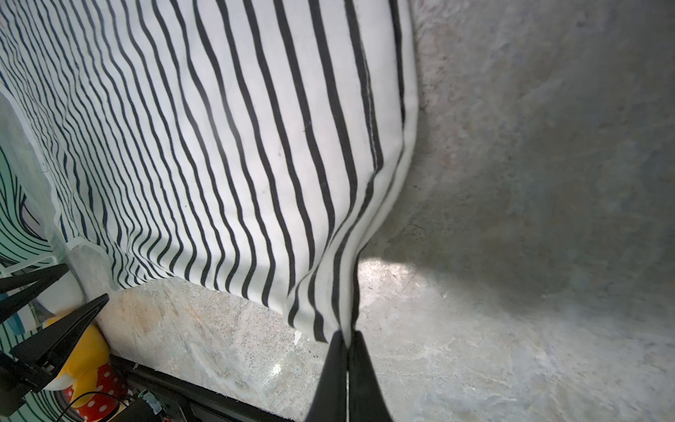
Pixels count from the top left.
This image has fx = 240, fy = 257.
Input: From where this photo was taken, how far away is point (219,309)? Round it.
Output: 22 centimetres
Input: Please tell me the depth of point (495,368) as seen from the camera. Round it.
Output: 11 centimetres
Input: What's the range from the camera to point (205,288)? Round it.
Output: 22 centimetres
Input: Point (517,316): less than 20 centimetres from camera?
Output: Yes
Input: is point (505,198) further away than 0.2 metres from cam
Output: No
